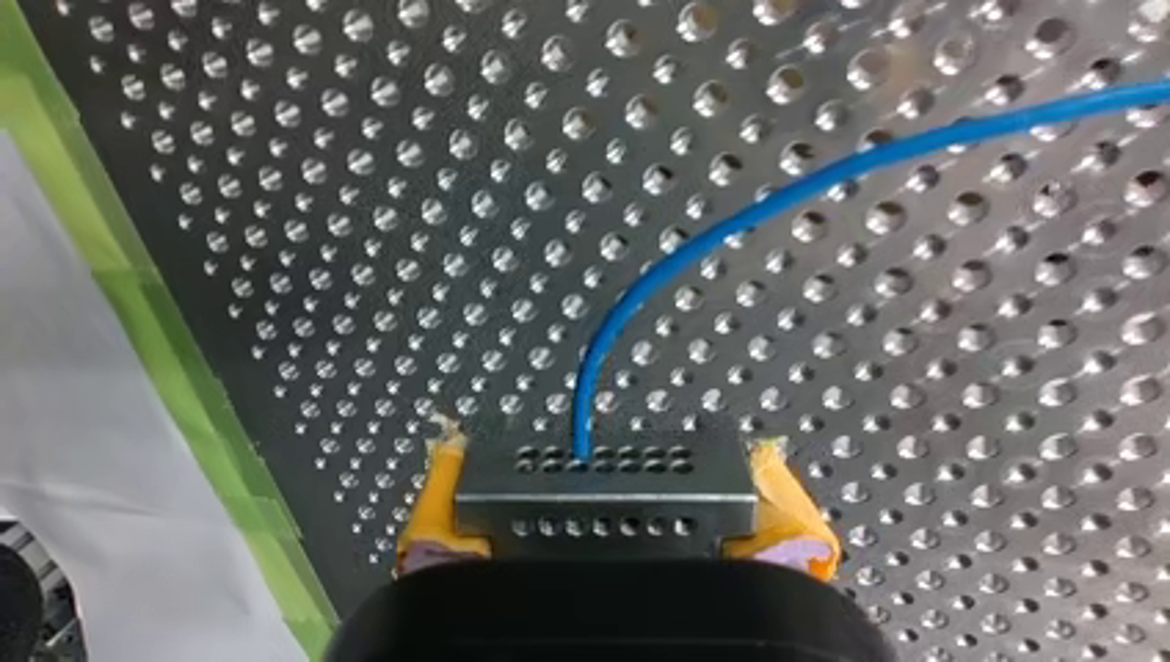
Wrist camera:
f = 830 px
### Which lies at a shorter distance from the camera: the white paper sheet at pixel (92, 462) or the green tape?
The green tape

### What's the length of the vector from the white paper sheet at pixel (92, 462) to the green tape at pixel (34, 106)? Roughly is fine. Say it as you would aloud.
Two hundred thirty-two millimetres

